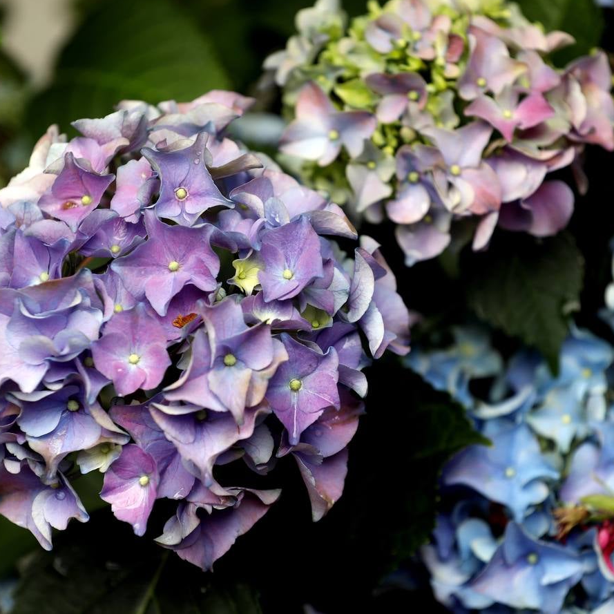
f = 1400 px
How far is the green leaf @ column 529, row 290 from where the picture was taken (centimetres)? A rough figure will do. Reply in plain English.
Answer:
The distance between the lens and the green leaf @ column 529, row 290 is 53cm.
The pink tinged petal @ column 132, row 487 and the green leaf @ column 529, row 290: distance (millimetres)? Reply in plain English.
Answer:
Measured in 3D, the distance from the pink tinged petal @ column 132, row 487 to the green leaf @ column 529, row 290 is 183mm.
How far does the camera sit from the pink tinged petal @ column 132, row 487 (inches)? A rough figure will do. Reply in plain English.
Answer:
From the viewpoint of this photo, the pink tinged petal @ column 132, row 487 is 17in away.
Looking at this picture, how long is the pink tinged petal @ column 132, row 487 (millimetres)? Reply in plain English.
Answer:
Tip to tip, the pink tinged petal @ column 132, row 487 measures about 28mm.
